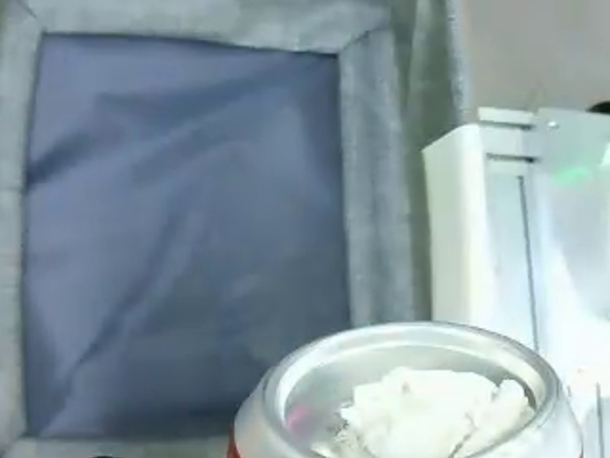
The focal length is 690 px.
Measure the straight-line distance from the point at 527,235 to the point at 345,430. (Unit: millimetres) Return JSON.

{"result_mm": 344}

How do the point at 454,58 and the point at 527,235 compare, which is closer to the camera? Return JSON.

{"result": "point at 454,58"}

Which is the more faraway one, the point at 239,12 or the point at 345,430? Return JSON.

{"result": "point at 239,12"}

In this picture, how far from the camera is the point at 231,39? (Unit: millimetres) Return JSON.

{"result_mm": 383}

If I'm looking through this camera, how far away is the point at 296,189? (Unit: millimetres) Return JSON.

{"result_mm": 383}

